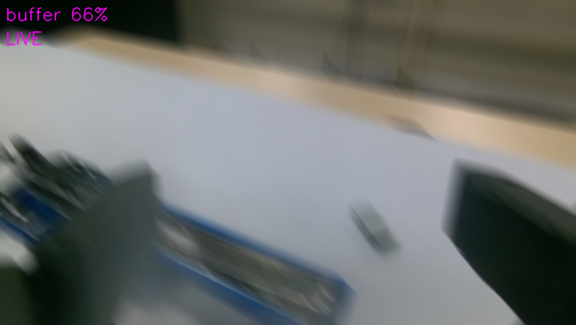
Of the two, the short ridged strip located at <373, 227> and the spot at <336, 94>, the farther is the spot at <336, 94>.
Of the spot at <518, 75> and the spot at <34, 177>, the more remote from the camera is the spot at <518, 75>.
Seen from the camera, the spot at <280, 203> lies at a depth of 215 mm.
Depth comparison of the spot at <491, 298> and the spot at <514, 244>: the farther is the spot at <491, 298>.
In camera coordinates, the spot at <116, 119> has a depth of 291 mm.
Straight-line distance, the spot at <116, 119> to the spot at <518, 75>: 1371 mm.
